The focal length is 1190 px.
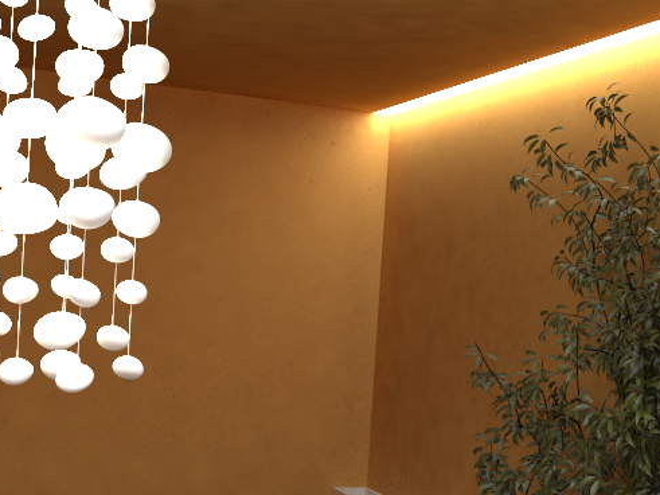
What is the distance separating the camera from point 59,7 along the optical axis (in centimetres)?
577

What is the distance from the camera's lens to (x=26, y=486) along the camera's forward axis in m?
7.52

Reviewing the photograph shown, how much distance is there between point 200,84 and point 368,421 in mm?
2558

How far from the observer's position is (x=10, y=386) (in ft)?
24.6

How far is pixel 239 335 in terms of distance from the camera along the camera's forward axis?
7972 millimetres

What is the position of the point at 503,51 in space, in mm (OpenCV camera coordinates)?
(867, -973, 5977)

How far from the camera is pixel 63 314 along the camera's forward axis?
9.80 feet

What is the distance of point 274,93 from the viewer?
7.80 metres

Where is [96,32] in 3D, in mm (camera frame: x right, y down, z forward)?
(-506, -464, 2663)

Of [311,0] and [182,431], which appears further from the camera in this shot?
[182,431]

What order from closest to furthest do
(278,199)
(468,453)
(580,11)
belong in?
(580,11)
(468,453)
(278,199)

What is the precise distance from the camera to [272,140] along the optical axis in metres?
8.06

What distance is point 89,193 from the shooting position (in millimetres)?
2676

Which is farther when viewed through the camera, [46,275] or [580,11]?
[46,275]

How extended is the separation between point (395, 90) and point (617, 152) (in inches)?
82.7

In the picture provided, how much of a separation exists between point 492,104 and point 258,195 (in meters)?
1.90

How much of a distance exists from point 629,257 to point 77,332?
8.39ft

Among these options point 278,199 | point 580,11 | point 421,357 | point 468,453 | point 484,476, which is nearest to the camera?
point 580,11

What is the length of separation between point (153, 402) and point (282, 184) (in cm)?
168

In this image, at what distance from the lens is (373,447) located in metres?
8.19

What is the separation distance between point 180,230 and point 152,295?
1.50 feet

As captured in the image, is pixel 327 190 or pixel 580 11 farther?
pixel 327 190

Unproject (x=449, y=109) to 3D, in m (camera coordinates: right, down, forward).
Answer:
(0.74, -0.85, 7.40)
